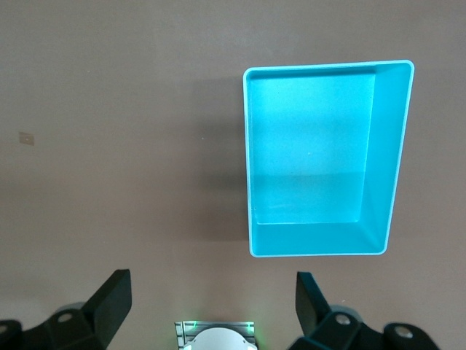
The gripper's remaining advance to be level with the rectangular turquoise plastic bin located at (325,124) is 36.9 centimeters.
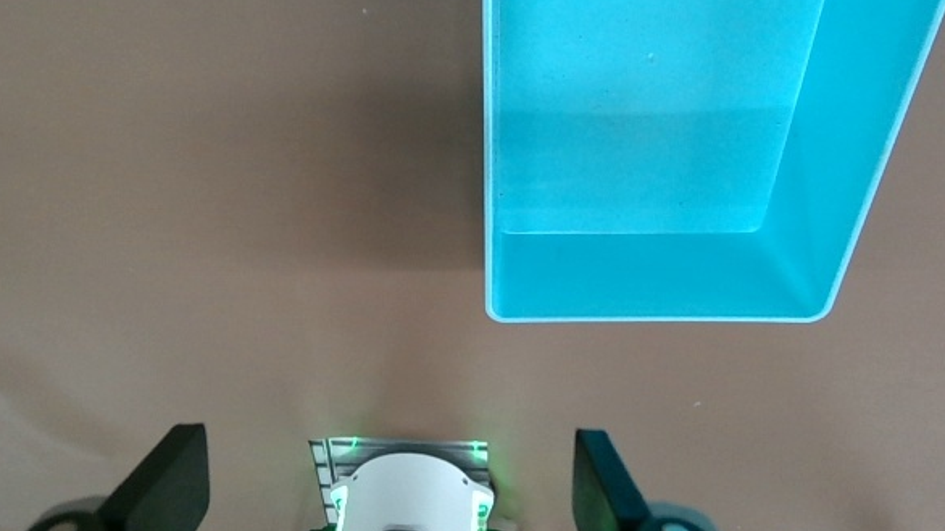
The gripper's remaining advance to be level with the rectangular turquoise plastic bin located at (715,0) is 27.6 centimeters.
